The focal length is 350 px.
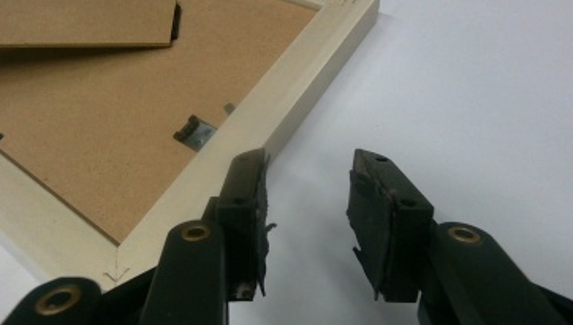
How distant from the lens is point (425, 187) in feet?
0.490

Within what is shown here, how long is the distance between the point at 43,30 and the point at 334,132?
0.544 ft

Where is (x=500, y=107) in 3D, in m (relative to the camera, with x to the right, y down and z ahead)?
(0.102, -0.026, 0.167)

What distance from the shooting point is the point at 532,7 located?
0.199 m

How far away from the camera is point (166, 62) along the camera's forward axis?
0.616ft

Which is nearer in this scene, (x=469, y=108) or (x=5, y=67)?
(x=469, y=108)

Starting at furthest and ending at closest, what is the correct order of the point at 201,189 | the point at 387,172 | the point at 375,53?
the point at 375,53
the point at 201,189
the point at 387,172

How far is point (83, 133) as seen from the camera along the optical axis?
167 mm

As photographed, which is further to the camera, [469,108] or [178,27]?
[178,27]

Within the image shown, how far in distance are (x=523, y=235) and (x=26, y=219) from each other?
7.92 inches

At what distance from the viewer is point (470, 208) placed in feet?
0.469

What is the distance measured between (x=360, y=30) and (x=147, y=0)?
127 millimetres

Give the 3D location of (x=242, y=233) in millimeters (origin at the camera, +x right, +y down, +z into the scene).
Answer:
(-10, 16, 75)

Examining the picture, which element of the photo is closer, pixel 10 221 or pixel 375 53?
pixel 10 221

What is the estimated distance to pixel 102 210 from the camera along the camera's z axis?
0.136 meters

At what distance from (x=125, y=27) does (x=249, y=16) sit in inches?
2.78

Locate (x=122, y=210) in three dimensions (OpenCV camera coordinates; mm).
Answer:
(-66, 19, 135)

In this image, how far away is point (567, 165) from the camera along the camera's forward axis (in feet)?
0.488

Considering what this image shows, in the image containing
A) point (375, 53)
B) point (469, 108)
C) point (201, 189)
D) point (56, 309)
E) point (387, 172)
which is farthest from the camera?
point (375, 53)

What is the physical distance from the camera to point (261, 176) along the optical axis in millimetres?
93

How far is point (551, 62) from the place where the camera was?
0.177 m

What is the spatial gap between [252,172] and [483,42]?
0.545ft

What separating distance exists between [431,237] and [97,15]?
0.689ft
